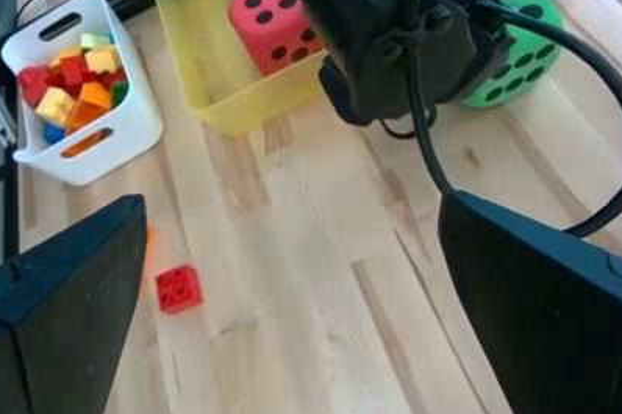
Which way, right or left, must a person slide the yellow tray @ (236, 99) in this image to put it in line with the gripper?
=> Right
To bring the yellow tray @ (236, 99) over to the red die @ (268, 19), does the robot need to move it down or up in the image?
=> Up
